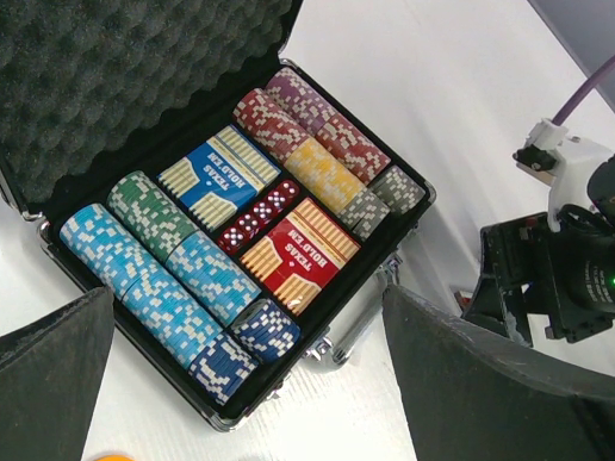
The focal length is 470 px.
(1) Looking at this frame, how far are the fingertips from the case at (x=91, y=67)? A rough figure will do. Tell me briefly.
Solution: The case at (x=91, y=67) lies roughly 0.21 m from the fingertips.
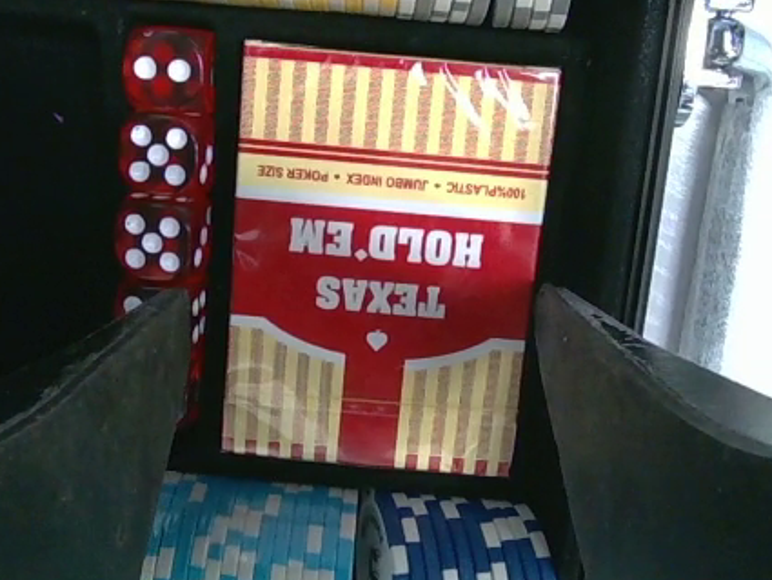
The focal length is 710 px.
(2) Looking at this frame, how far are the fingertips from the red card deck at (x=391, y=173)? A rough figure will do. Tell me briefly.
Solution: The red card deck at (x=391, y=173) lies roughly 0.03 m from the fingertips.
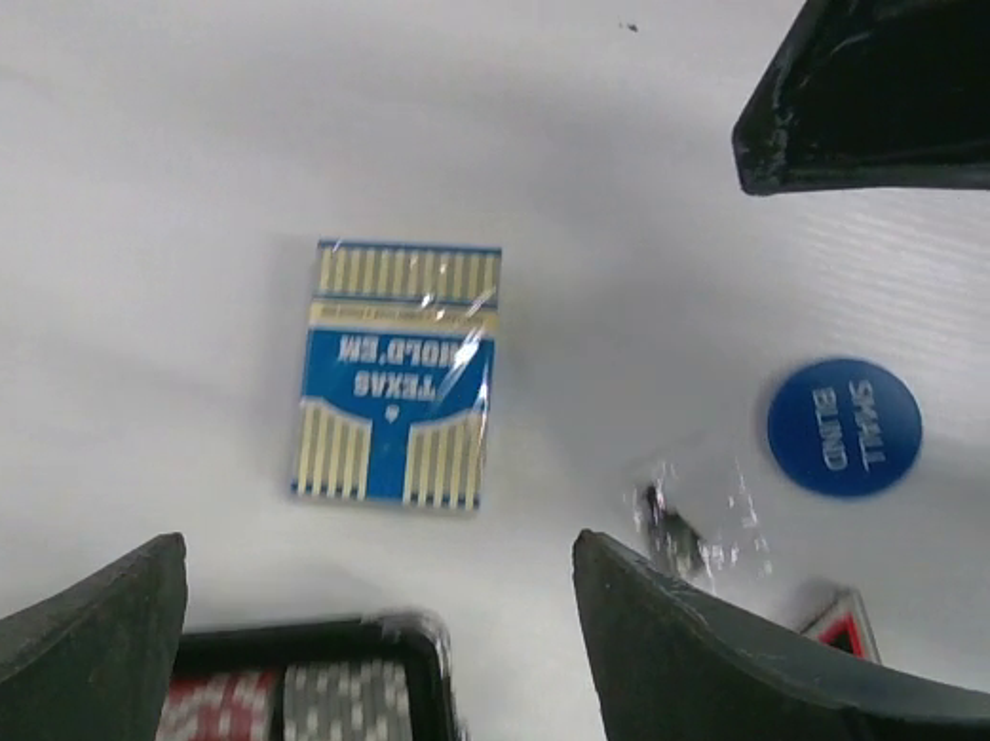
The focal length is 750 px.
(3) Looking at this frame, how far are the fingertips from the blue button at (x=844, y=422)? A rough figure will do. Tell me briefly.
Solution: The blue button at (x=844, y=422) lies roughly 0.19 m from the fingertips.
